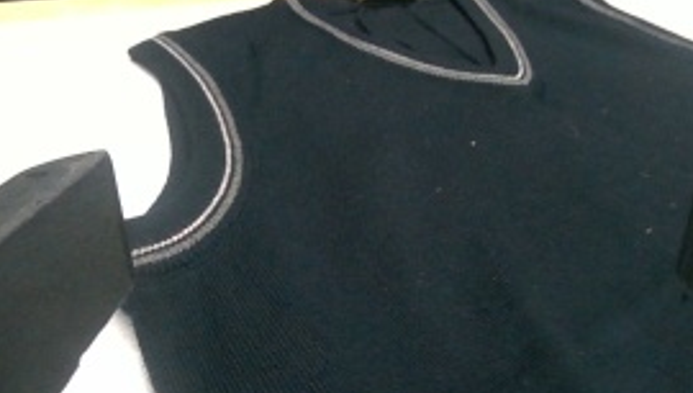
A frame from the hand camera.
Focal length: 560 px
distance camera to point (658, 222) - 23.6 centimeters.
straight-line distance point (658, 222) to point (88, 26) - 34.9 centimeters.
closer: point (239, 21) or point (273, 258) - Point (273, 258).
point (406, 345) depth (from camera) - 17.5 centimeters.
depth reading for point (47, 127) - 26.8 centimeters.
